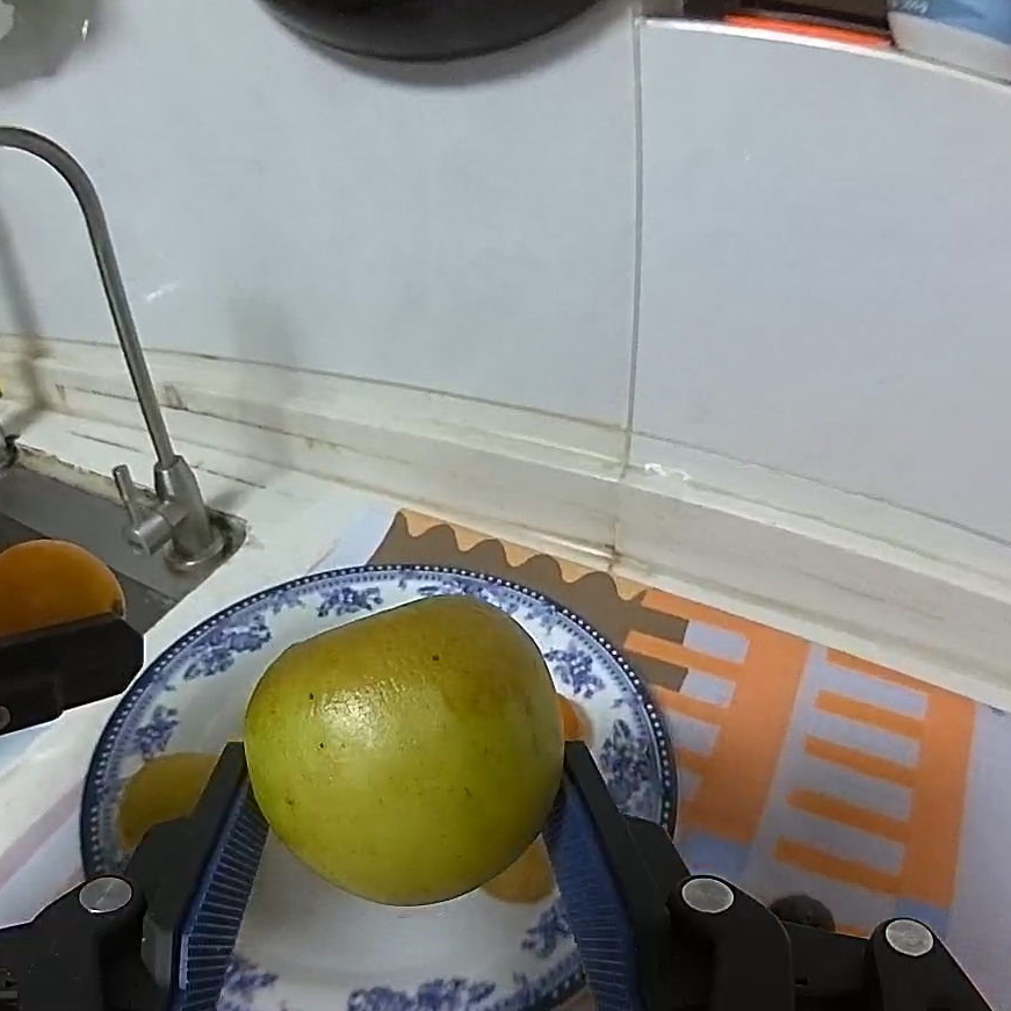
Q: The patterned mat located at (894, 766) to the large green fruit located at (403, 749), how far (centimetres)?
A: 24.7 cm
Q: Before I do anything, I need to know how wide the large green fruit located at (403, 749) is. Report lengths in centimetres.
A: 4.7 cm
Q: What's the depth of the patterned mat located at (894, 766) in this frame (centimetres)?
A: 22.9 cm
Q: Depth reading at the large green fruit located at (403, 749) (centimetres)?
A: 8.9 cm
